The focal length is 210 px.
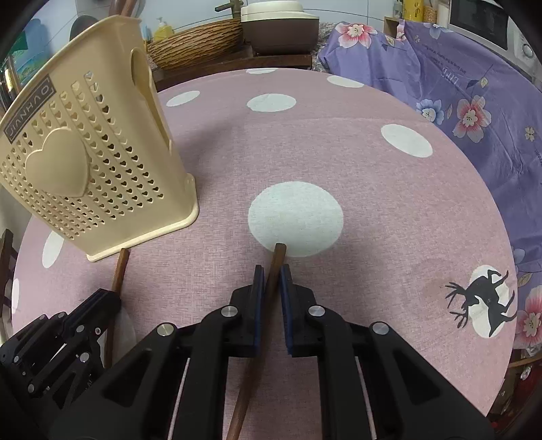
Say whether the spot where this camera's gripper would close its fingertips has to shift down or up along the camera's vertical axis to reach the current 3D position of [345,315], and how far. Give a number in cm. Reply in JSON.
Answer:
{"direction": "down", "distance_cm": 2.2}

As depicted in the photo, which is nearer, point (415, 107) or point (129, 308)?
point (129, 308)

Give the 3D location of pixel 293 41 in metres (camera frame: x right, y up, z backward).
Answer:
(0.062, 0.500, -0.429)

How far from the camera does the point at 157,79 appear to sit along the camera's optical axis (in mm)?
510

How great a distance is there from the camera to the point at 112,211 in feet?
0.385

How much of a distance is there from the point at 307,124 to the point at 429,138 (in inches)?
6.67

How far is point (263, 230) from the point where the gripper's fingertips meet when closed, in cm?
3.5

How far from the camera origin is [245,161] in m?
0.194

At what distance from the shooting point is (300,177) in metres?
0.175

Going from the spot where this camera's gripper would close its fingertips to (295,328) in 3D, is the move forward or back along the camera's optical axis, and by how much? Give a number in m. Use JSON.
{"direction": "back", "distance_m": 0.058}

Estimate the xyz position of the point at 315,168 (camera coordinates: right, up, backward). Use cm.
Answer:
(4.0, 4.5, -18.1)

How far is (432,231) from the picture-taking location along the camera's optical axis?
134 mm

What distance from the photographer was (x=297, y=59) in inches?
19.10

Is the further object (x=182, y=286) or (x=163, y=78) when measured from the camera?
(x=163, y=78)

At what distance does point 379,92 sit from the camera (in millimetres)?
282

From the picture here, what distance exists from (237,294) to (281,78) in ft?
1.259

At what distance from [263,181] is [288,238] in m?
0.059

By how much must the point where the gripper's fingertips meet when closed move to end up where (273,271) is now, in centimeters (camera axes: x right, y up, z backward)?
(0.0, 0.3, -0.1)

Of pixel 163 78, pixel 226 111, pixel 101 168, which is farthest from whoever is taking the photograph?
pixel 163 78

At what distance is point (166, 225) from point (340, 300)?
0.456 feet

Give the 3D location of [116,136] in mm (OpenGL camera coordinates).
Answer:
(-82, 43, -81)

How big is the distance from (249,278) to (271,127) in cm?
17.4

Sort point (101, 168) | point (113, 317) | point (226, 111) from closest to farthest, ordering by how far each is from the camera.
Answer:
point (101, 168)
point (113, 317)
point (226, 111)

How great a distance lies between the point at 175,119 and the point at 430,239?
35.2 centimetres

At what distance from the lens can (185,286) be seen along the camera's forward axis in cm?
12.9

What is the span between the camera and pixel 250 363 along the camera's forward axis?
99mm
